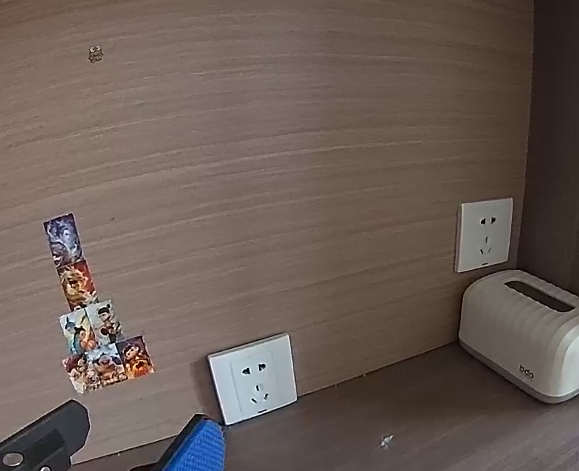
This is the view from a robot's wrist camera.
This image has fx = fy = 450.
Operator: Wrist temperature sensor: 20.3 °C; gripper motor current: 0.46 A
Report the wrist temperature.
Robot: 20.3 °C
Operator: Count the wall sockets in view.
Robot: There are two wall sockets.
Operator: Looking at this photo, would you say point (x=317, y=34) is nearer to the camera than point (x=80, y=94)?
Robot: no
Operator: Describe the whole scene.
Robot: A brown wood-grain panel stands behind a matching surface, with white power sockets mounted on it and a group of colourful cartoon stickers on the left. A cream-coloured dispenser with a dark slot on top sits at the right, and a small pale scrap lies on the surface. Dark and blue parts of what looks like the gripper show at the lower left.
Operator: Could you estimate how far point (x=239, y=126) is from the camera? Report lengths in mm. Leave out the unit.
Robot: 383
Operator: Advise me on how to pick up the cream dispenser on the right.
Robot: Grip it gently by its sides, keeping it upright.
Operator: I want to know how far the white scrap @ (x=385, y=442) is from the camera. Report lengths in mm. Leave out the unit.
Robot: 390
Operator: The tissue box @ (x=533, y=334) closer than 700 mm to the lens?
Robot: yes
